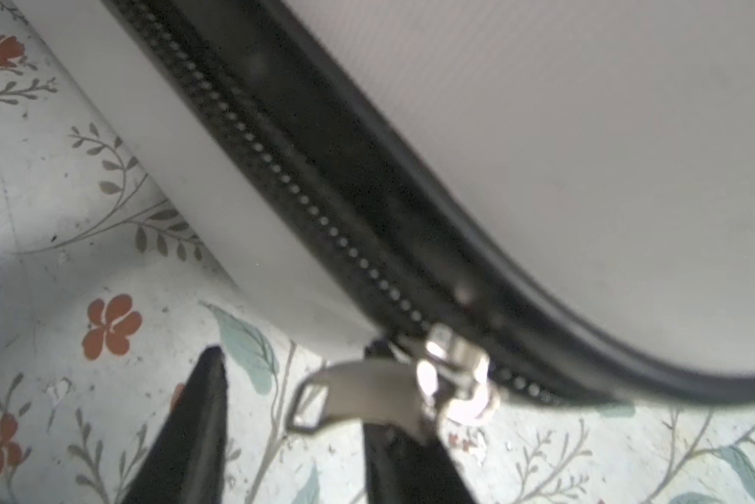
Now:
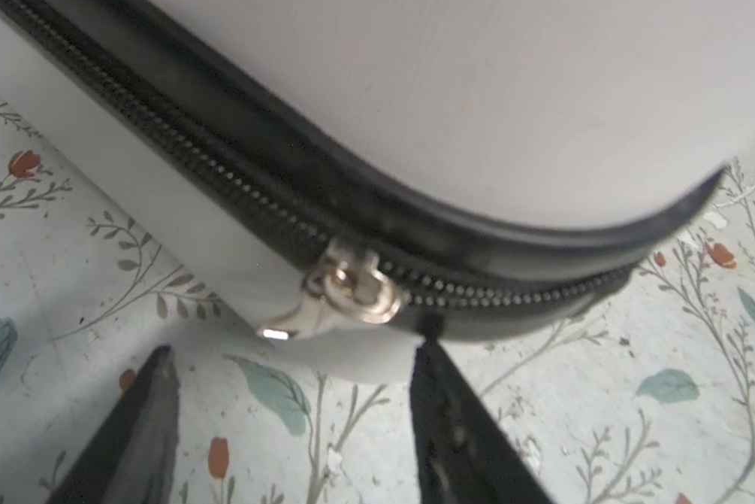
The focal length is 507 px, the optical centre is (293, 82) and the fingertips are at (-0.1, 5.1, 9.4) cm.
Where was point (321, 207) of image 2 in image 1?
[423, 280]
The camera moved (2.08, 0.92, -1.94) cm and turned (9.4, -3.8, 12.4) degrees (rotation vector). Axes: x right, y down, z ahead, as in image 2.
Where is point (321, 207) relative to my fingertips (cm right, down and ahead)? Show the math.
In image 1: (423, 280)
Lens distortion: small
With the camera's turn undone = (423, 280) rotated by (-9.4, 3.8, -12.4) degrees = (525, 348)
Disparity in x = 525 - 321 = 204 px
Pixels from centre = 525 - 293 = 232 px
Depth = (focal length × move right - pixels from centre × move ahead) / disparity = (507 × 2.08 - 232 × (-1.94)) / 204 = (1054.56 - (-450.08)) / 204 = 1504.64 / 204 = 7.4 cm
Right of the camera = (x - centre x) × depth / focal length = (321 - 293) × 7.4 / 507 = 0.4 cm
Down from the camera = (y - centre y) × depth / focal length = (207 - 82) × 7.4 / 507 = 1.8 cm
From the fingertips = (right, down, depth) - fingertips = (0.4, 1.8, 7.4) - (-0.1, 5.1, 9.4) = (0.5, -3.3, -2.0) cm
Between the fingers? no
